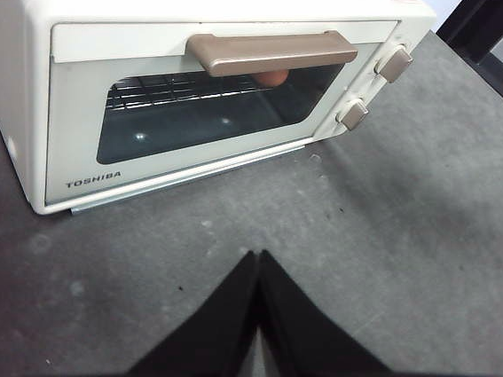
In the wrist camera image, pointing straight at the egg seen at x=272, y=79 requires the gripper to move up.
The side of the gripper that the egg seen at x=272, y=79 is on is the right.
The in-plane displacement between the gripper axis and the handle seen at x=263, y=53 amounts to 0.002 metres right and 0.048 metres up.
The approach-axis offset between the TCP and the handle seen at x=263, y=53 is 0.156 metres.
Depth-wise, along the approach, the egg seen at x=272, y=79 lies in front of the fingers by 0.241 metres.
